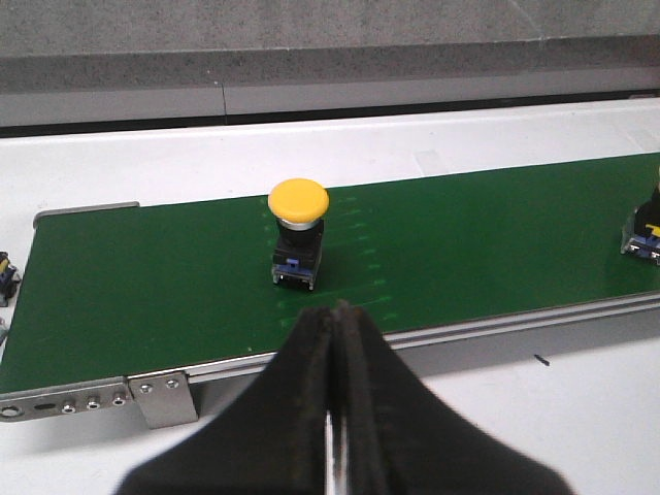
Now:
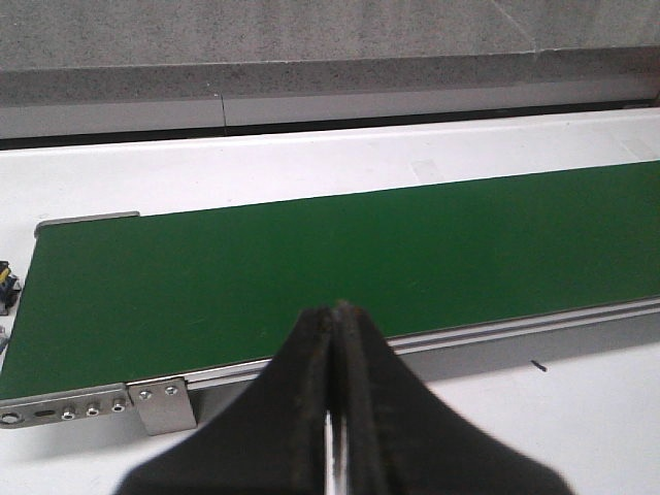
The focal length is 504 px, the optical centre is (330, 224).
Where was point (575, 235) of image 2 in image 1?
[580, 228]
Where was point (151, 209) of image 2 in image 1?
[150, 200]
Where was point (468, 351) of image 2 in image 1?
[471, 344]
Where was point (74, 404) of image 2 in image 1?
[75, 398]
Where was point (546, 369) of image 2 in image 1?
[549, 364]
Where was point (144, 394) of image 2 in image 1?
[145, 388]
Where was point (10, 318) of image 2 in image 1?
[10, 309]
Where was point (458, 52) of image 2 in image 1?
[463, 39]
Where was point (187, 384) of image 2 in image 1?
[188, 377]
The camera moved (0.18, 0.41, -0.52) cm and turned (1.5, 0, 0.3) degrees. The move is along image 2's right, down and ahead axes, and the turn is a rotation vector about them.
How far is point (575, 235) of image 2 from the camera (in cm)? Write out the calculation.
Same point in image 1: (580, 228)
Lens distortion: small
Without the rotation = (580, 228) rotated by (-1.5, 0, -0.3) degrees = (580, 240)
Shift in x = 580 − 575 = 5 px, too small to triangulate
Depth ≈ 42.5 cm
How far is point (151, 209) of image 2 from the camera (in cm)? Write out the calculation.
Same point in image 1: (150, 200)
Lens distortion: small
Without the rotation = (150, 200) rotated by (-1.5, 0, -0.3) degrees = (150, 214)
Shift in y = 214 − 209 = 5 px, too small to triangulate
Depth ≈ 52.1 cm
